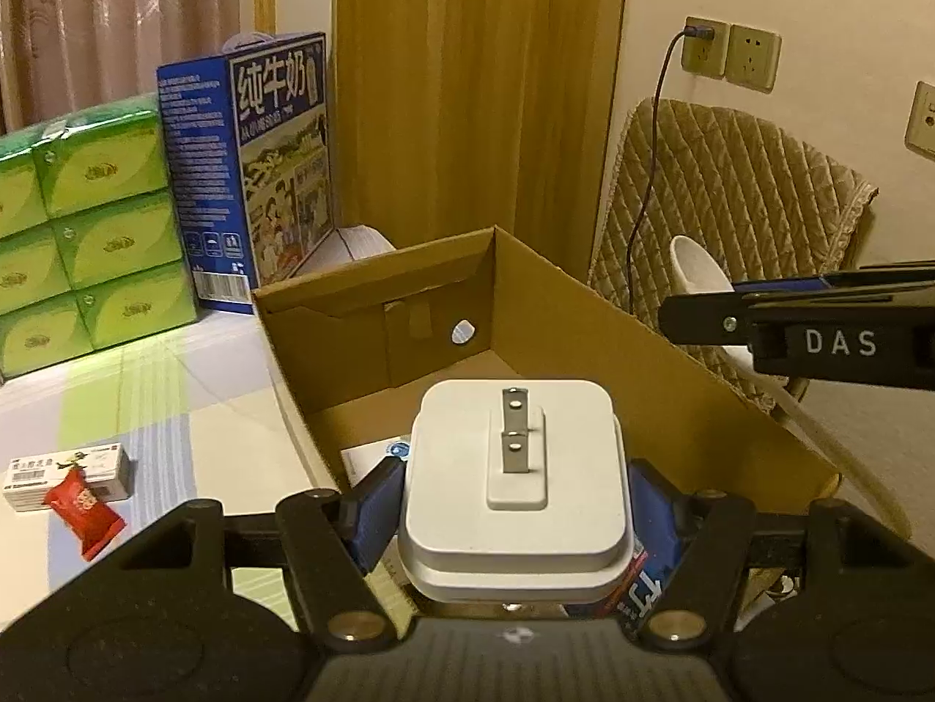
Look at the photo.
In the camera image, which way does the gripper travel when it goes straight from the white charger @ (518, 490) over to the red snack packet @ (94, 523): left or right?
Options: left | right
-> left
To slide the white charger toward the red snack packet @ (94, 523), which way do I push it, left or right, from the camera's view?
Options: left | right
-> left
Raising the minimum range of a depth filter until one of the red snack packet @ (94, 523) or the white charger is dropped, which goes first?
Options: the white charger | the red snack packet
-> the white charger
